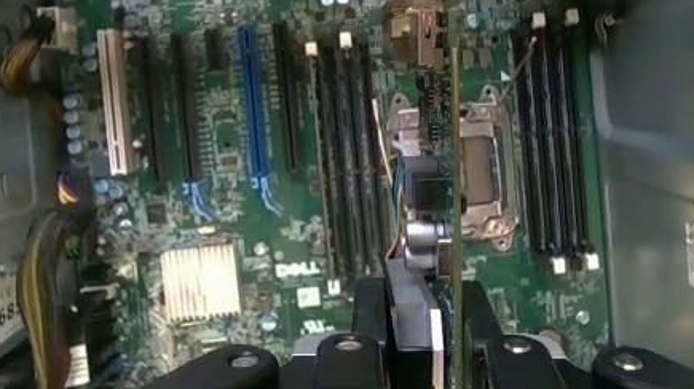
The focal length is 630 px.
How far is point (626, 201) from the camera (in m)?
0.358
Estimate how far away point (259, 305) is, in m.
0.386
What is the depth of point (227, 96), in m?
0.381
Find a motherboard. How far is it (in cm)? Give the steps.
Location: (243, 107)
Opposite edges: (64, 171), (592, 132)
Size in the image = √((592 - 64)² + (171 - 132)²) = 529 px
Real size ≈ 32.0 cm
Depth = focal length · real size / size in the image = 630 · 32.0 / 529 = 38.1 cm
